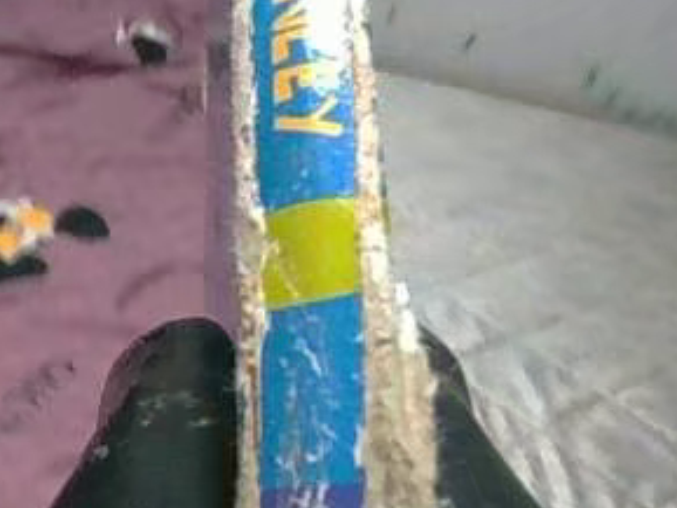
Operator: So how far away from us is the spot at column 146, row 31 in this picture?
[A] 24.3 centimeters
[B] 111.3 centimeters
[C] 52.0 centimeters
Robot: B
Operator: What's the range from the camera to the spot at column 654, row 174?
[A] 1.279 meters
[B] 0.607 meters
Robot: A
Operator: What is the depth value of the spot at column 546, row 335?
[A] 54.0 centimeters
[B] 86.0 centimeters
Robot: B
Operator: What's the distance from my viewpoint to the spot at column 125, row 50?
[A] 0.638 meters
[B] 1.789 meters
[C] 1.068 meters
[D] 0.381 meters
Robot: C
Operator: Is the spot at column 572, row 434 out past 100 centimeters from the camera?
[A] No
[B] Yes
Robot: A
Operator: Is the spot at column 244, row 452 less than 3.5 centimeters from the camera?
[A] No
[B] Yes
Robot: A
